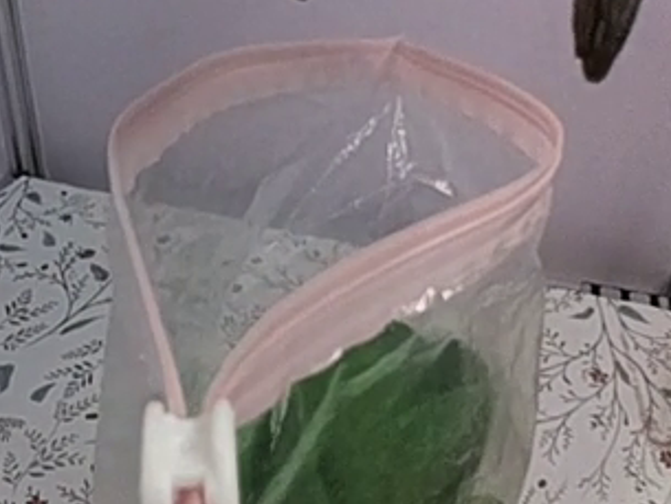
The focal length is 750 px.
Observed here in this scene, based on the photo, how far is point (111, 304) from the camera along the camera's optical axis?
0.617m

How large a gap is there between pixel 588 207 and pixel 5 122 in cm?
63.8

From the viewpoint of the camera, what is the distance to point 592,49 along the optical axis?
112mm

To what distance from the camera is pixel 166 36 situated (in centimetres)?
71.2

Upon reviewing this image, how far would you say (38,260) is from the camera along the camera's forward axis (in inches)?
25.95

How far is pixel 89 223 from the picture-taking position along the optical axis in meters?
0.717

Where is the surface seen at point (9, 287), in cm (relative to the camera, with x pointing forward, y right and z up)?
(62.6, -28.9, -3.5)

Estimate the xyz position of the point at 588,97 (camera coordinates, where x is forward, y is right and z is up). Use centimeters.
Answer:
(63.9, 22.9, 13.1)

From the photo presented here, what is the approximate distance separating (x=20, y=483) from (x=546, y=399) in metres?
0.377

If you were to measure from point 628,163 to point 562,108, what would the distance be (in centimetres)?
8.3

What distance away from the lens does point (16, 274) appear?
2.104 ft

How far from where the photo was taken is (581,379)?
1.847 ft

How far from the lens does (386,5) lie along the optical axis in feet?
2.098

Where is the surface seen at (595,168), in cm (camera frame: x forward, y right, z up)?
(67.2, 24.4, 7.3)

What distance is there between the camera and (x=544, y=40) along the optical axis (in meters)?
0.622
